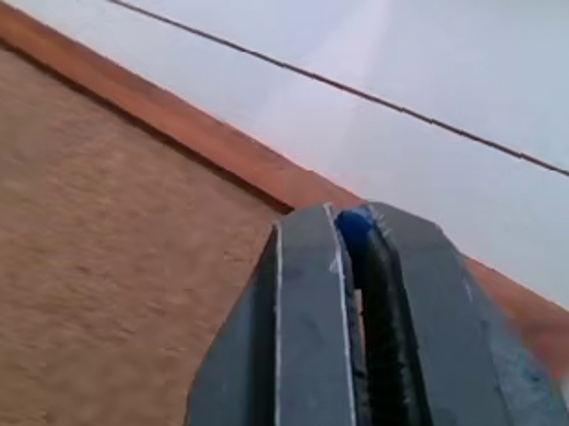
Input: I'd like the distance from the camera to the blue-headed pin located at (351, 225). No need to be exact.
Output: 9cm
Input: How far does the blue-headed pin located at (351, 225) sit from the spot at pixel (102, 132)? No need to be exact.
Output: 21cm
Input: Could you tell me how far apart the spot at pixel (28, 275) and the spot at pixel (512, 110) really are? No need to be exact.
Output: 18cm
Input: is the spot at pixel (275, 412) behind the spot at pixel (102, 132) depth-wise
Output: no
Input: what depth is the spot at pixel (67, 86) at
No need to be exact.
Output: 30cm
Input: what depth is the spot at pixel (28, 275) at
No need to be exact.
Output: 24cm
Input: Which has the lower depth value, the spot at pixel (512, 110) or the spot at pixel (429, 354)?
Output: the spot at pixel (429, 354)
